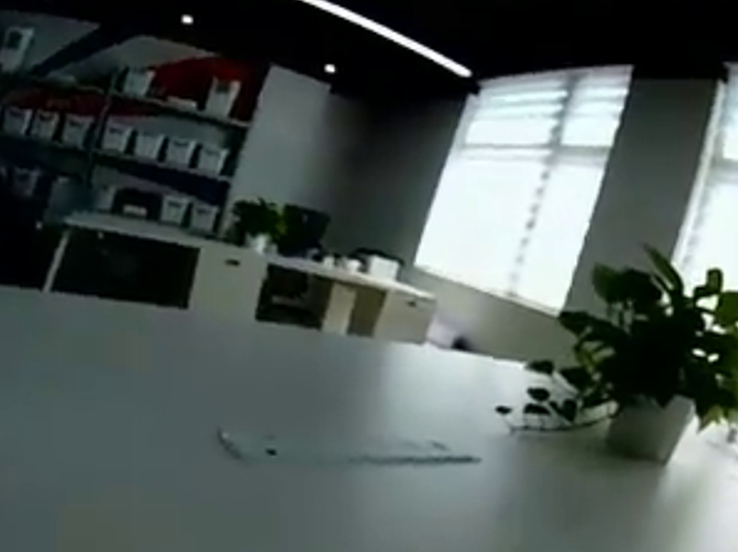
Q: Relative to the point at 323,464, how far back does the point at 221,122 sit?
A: around 466.0 centimeters
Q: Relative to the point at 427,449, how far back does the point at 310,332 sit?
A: around 50.3 centimeters
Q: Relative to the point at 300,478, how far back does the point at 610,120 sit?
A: around 276.7 centimeters
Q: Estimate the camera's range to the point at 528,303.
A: around 344.2 centimeters
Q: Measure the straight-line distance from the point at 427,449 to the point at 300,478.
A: around 19.6 centimeters
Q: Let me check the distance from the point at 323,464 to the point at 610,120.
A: around 342.2 centimeters
